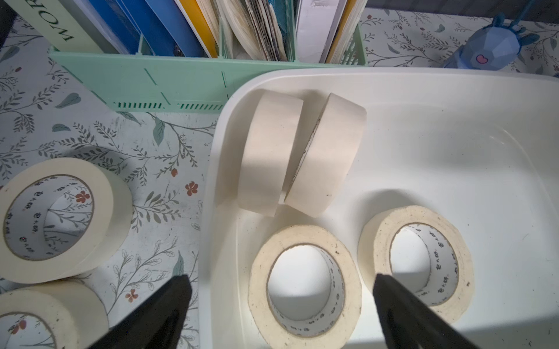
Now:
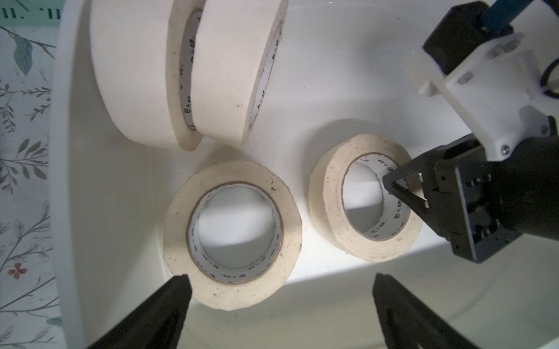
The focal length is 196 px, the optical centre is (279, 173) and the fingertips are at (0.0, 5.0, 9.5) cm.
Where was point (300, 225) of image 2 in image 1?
[359, 289]
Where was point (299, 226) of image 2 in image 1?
[358, 289]
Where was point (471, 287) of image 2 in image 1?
out of view
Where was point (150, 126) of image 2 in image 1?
[262, 202]
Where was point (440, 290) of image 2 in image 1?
out of view
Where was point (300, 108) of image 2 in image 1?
[354, 178]
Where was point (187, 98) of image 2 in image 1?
[289, 186]
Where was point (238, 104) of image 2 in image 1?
[328, 194]
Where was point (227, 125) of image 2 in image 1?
[314, 206]
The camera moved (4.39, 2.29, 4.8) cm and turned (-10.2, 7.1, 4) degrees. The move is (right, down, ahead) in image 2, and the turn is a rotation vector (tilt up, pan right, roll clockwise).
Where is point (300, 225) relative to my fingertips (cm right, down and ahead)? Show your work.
In image 1: (359, 289)
Lens distortion: small
With the camera's turn undone = (359, 289) rotated by (10.2, -7.1, -4) degrees = (333, 238)
Parallax in x = 333 - 300 = 33 px
Pixels from centre = 333 - 279 = 54 px
Depth = (focal length · move right - pixels from centre · move ahead) / parallax = (196 · 4.39 - 54 · 4.8) / 33 = (860.44 - 259.2) / 33 = 601.24 / 33 = 18.2 cm
Right of the camera ≈ 1.9 cm
Down from the camera ≈ 4.5 cm
From the fingertips = (right, down, depth) - fingertips = (1.9, 4.5, 18.2) - (0.0, 5.0, 9.5) = (1.9, -0.5, 8.7) cm
Is that point where the fingertips would close? no
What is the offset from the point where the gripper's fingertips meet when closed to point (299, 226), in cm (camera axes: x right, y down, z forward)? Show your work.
In image 1: (358, 289)
Lens distortion: small
With the camera's turn undone = (358, 289) rotated by (10.2, -7.1, -4) degrees = (332, 238)
Parallax in x = 332 - 299 = 33 px
Pixels from centre = 332 - 279 = 53 px
Depth = (focal length · move right - pixels from centre · move ahead) / parallax = (196 · 4.39 - 53 · 4.8) / 33 = (860.44 - 254.4) / 33 = 606.04 / 33 = 18.4 cm
Right of the camera ≈ 1.9 cm
Down from the camera ≈ 4.6 cm
From the fingertips = (right, down, depth) - fingertips = (1.9, 4.6, 18.4) - (0.0, 5.0, 9.5) = (1.9, -0.4, 8.9) cm
Is that point where the fingertips would close? no
